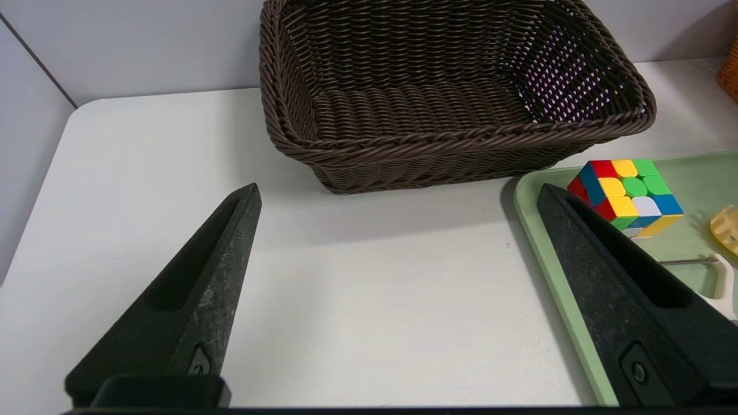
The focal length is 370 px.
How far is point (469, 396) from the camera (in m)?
0.258
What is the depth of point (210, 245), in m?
0.088
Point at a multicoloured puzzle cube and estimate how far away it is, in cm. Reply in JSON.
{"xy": [621, 186], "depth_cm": 28.9}
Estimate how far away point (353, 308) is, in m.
0.289
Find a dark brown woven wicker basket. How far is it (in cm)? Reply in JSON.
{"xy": [426, 93], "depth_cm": 41.1}
